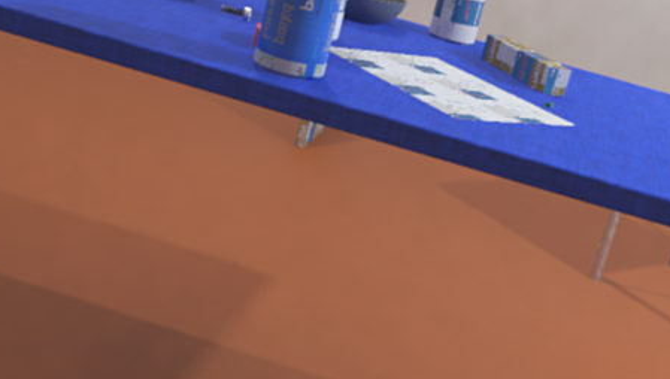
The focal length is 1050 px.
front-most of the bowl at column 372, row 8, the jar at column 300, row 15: jar
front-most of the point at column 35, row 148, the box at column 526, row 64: box at column 526, row 64
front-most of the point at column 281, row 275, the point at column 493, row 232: point at column 281, row 275
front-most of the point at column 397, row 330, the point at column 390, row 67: point at column 390, row 67
